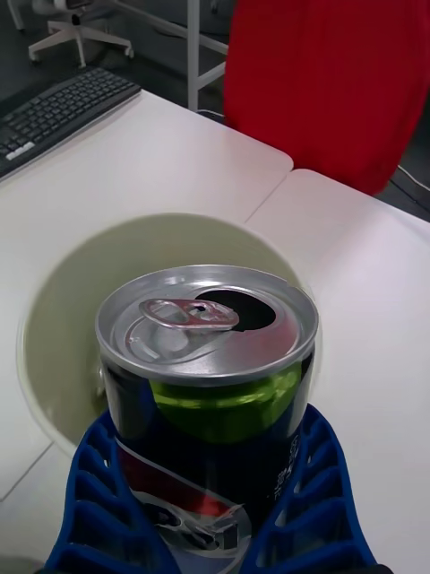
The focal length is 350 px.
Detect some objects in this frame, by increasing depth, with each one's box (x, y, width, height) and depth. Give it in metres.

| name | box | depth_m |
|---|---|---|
| cream plastic bin | [17, 213, 295, 243] | 0.269 |
| red chair | [224, 0, 206, 195] | 0.590 |
| black keyboard | [0, 68, 141, 110] | 0.695 |

